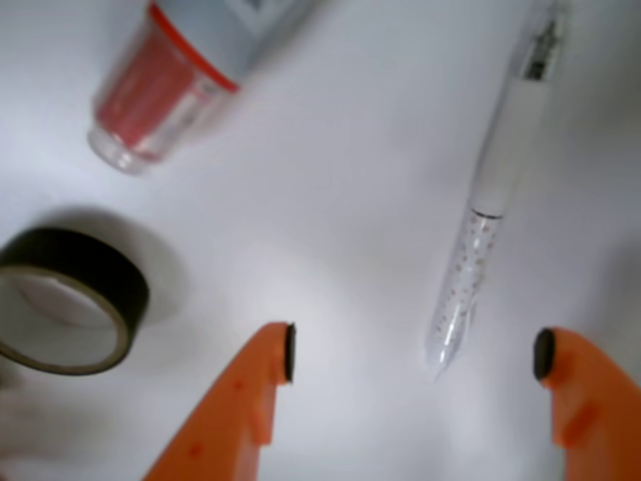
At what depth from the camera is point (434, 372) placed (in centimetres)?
16.4

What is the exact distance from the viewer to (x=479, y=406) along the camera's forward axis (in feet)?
0.602

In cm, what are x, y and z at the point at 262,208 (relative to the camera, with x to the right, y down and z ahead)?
(-2.2, -1.2, 11.0)

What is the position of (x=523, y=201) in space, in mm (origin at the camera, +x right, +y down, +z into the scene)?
(65, -15, 116)

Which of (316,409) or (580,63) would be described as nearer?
(580,63)

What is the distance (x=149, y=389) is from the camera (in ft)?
0.499

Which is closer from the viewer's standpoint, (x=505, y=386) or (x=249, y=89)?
(x=249, y=89)

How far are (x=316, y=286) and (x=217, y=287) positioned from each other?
0.119 feet

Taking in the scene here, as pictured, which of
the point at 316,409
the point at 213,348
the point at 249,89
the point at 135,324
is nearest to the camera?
the point at 249,89

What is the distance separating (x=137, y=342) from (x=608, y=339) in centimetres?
20.9

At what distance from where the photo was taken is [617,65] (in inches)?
3.72

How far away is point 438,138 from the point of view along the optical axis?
102mm

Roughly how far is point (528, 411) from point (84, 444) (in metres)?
0.235

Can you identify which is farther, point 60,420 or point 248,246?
point 60,420

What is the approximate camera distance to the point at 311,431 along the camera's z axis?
0.183m

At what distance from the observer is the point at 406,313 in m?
0.141

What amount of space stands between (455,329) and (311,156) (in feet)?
0.315

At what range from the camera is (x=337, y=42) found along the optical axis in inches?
3.41

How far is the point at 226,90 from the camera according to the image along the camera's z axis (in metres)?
0.088

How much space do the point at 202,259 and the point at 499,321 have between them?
124 millimetres

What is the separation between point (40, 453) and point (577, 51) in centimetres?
28.2

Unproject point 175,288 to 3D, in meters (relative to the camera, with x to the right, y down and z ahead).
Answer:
(-0.056, 0.015, 0.123)

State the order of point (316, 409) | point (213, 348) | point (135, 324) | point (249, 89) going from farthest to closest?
point (316, 409) → point (213, 348) → point (135, 324) → point (249, 89)
